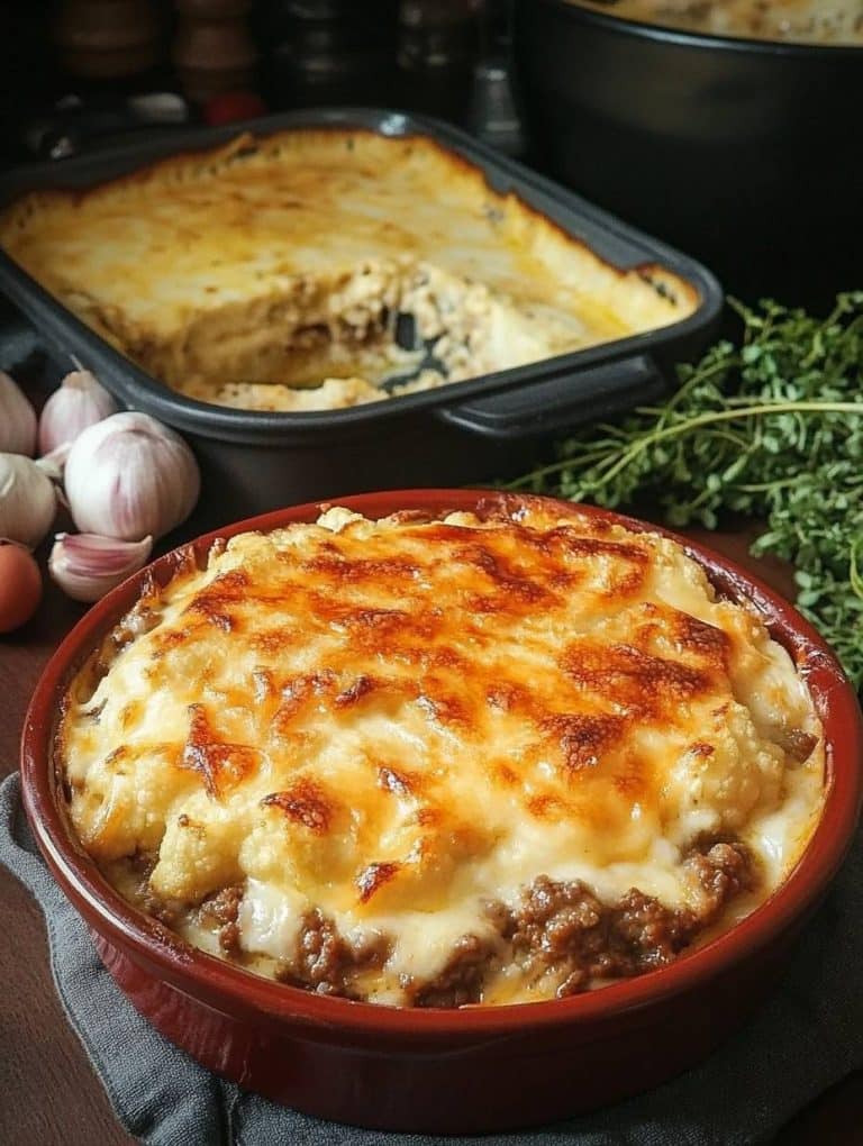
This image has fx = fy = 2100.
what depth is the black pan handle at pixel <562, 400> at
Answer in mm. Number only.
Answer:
850
